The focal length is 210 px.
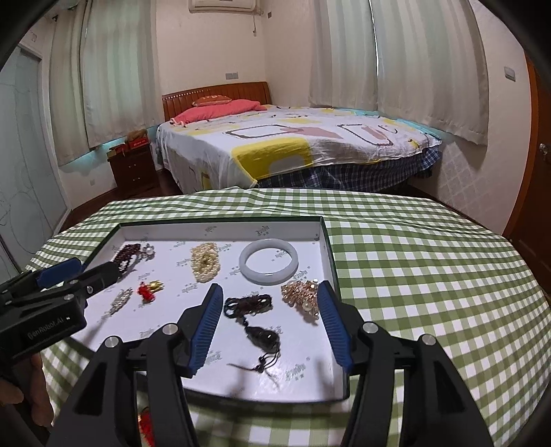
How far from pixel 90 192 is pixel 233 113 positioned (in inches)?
72.87

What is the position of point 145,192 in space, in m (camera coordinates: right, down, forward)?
(-1.223, -0.430, 1.823)

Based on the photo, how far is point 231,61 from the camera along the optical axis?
193.4cm

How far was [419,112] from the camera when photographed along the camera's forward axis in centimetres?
96.0

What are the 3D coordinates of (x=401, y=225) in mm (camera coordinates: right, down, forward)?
(209, -16, 286)

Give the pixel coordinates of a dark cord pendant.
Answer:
[264, 338]

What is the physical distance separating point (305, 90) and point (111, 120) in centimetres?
210.5

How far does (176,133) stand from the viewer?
1068 millimetres

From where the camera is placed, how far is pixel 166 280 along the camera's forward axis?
0.770ft

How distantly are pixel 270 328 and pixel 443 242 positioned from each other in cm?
29.3

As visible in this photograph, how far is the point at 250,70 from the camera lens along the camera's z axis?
212.4 cm

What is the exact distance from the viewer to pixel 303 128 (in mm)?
684

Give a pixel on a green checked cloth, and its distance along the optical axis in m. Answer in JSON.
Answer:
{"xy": [430, 275], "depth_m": 0.205}

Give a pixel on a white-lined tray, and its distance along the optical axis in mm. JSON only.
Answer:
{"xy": [220, 229], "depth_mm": 282}

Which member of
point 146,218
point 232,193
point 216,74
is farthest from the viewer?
point 216,74

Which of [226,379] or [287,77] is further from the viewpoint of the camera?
[287,77]

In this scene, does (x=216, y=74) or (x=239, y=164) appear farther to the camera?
(x=216, y=74)

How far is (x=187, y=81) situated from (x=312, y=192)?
2.416m

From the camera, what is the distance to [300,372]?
0.143 m

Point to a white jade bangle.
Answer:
[269,261]

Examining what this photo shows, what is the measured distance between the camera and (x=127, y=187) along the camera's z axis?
5.736 ft
